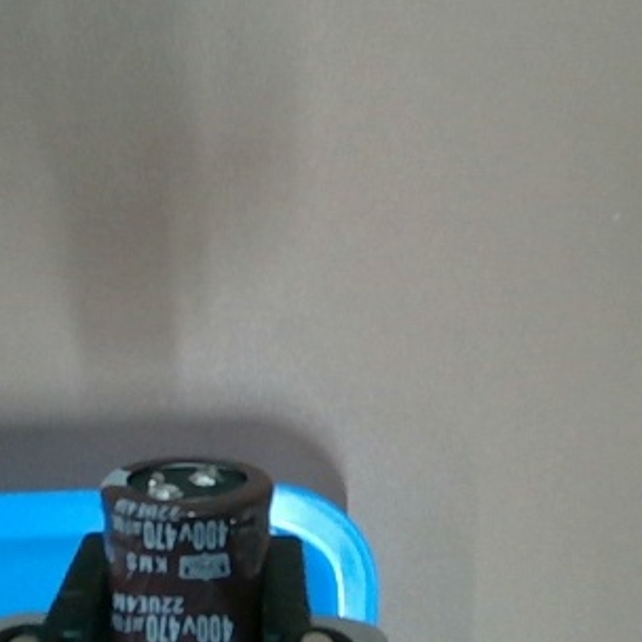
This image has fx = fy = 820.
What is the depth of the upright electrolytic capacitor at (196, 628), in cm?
13.3
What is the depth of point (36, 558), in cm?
26.5
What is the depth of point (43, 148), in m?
0.243
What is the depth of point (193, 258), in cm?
25.4
